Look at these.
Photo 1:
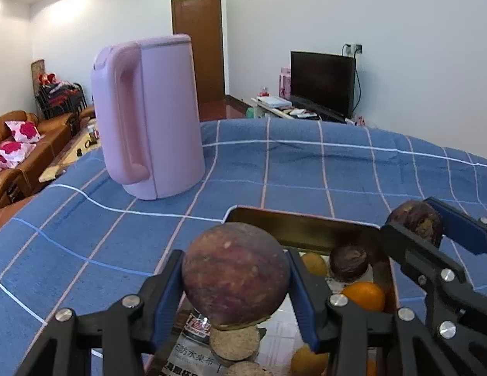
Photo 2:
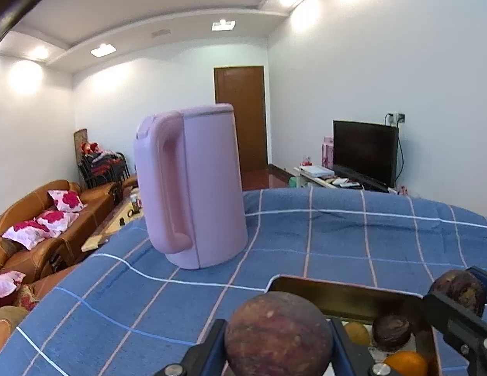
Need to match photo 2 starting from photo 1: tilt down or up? up
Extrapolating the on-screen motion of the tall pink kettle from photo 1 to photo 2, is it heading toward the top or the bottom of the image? the bottom
